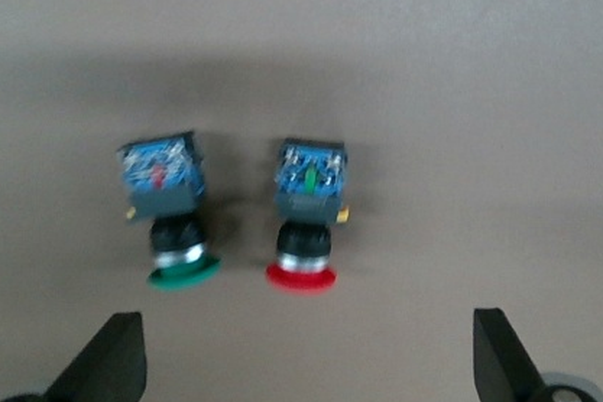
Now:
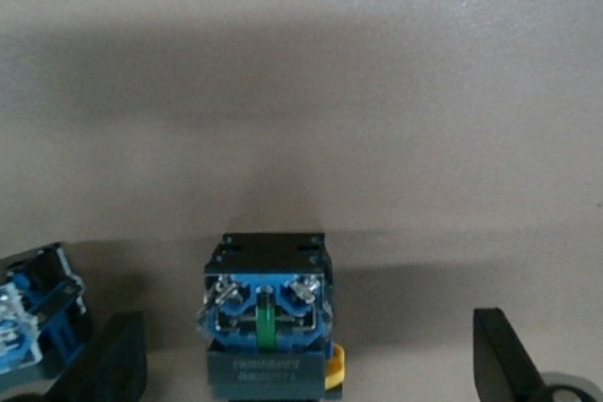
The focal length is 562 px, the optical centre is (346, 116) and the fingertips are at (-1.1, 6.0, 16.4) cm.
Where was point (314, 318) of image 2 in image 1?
[336, 180]
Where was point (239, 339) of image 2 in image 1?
[294, 186]
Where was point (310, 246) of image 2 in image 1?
[337, 146]
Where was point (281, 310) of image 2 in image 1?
[319, 173]
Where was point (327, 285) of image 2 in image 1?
[345, 163]
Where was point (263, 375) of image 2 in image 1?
[305, 207]
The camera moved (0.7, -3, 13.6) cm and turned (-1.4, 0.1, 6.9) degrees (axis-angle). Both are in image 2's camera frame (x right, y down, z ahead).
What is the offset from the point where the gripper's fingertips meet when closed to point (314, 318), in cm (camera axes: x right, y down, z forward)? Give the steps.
Same point in image 1: (336, 180)
Lens distortion: small
Corrected for the turn = (336, 180) rotated by (1.4, -0.1, -6.9) degrees = (342, 167)
Disparity in y = 167 - 318 = -151 px
Pixels from centre = 167 - 116 = 51 px
Depth = (focal length * move down - pixels from centre * move ahead) / disparity = (562 * (-3) - 51 * 13.6) / (-151) = (-1686 - 693.6) / (-151) = -2379.6 / (-151) = 15.8 cm
Right of the camera = (x - centre x) * depth / focal length = (314 - 346) * 15.8 / 562 = -0.9 cm
Down from the camera = (y - centre y) * depth / focal length = (318 - 116) * 15.8 / 562 = 5.7 cm
Offset = (right, down, depth) - fingertips = (-0.9, 5.7, 15.8) - (-1.1, 6.0, 16.4) = (0.2, -0.3, -0.6) cm
If I closed now, would that point be between the fingertips? yes
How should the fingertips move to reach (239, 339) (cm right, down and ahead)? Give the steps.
Same point in image 1: (294, 186)
Lens distortion: small
Corrected for the turn = (294, 186) rotated by (1.4, -0.1, -6.9) degrees = (301, 178)
Disparity in y = 178 - 339 = -161 px
Pixels from centre = 178 - 116 = 62 px
Depth = (focal length * move down - pixels from centre * move ahead) / disparity = (562 * (-3) - 62 * 13.6) / (-161) = (-1686 - 843.2) / (-161) = -2529.2 / (-161) = 15.7 cm
Right of the camera = (x - centre x) * depth / focal length = (239 - 346) * 15.7 / 562 = -3.0 cm
Down from the camera = (y - centre y) * depth / focal length = (339 - 116) * 15.7 / 562 = 6.2 cm
Offset = (right, down, depth) - fingertips = (-3.0, 6.2, 15.7) - (-1.1, 6.0, 16.4) = (-1.9, 0.2, -0.7) cm
If I closed now, would that point be between the fingertips? yes
